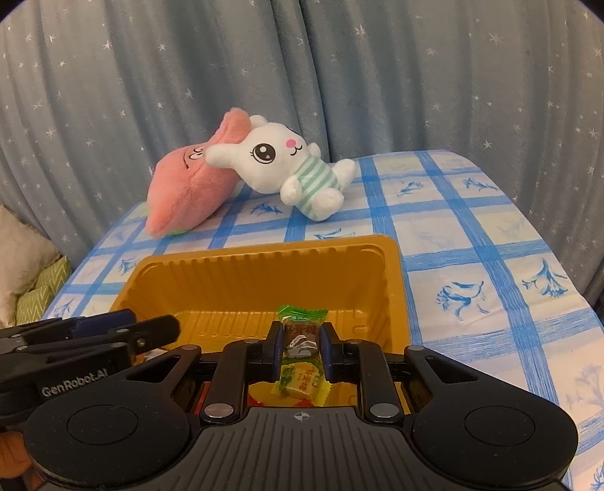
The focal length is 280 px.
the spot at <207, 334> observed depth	27.0 cm
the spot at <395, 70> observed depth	45.7 cm
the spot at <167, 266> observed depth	27.2 cm
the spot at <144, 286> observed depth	27.2 cm
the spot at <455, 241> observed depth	29.4 cm
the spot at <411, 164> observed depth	46.8 cm
